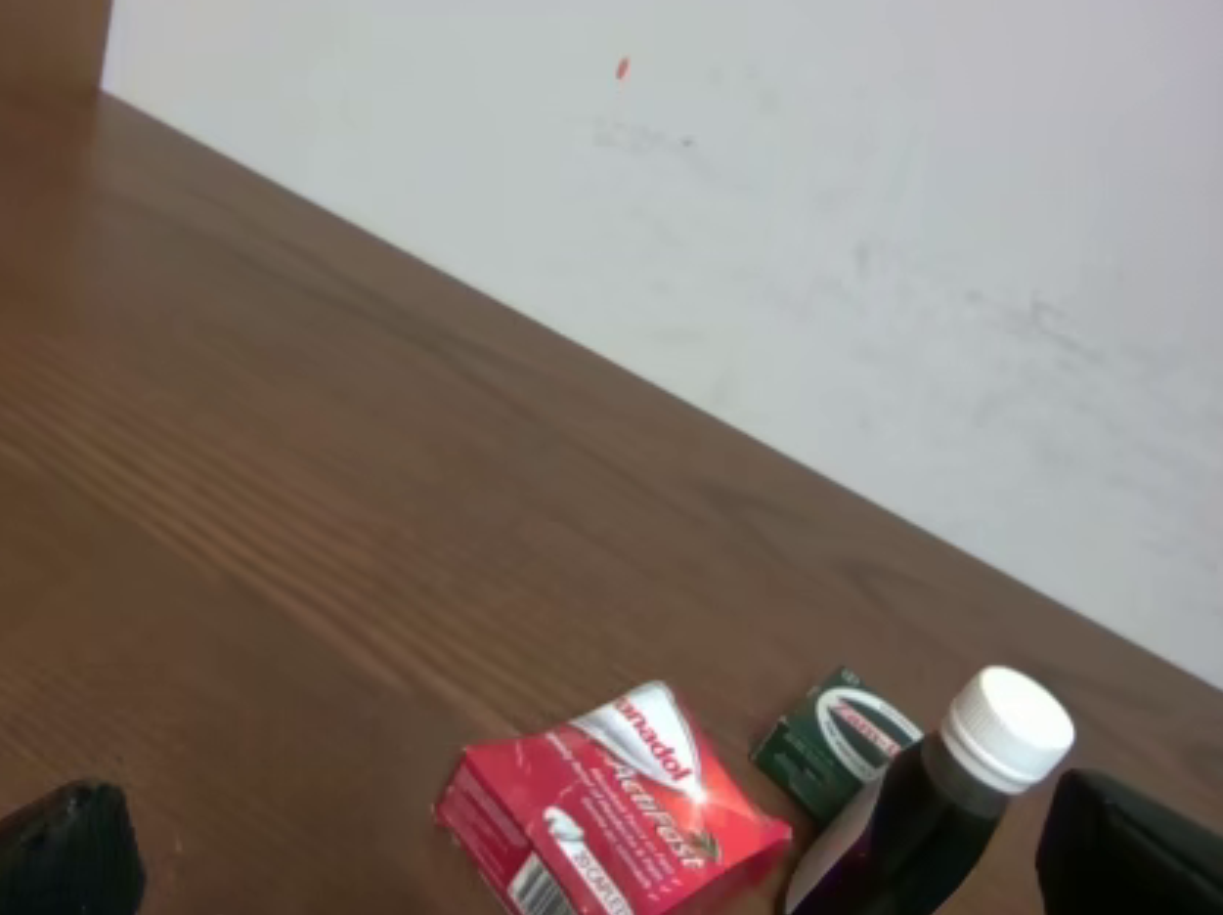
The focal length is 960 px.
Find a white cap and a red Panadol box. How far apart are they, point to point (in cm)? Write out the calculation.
White cap: at (1007, 731), depth: about 25.6 cm
Red Panadol box: at (596, 810), depth: about 27.2 cm
Difference across the image: about 11.4 cm
Depth difference = 27.2 - 25.6 = 1.6 cm
Straight-line distance = sqrt(difference across the image^2 + depth difference^2) = sqrt(11.4^2 + 1.6^2) = 11.5 cm
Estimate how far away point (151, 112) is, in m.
0.702
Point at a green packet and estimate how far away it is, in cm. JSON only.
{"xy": [837, 737], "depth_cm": 36.0}
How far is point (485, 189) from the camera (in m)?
0.632
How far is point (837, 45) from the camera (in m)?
0.523
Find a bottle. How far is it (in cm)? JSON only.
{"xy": [895, 851], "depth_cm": 27.4}
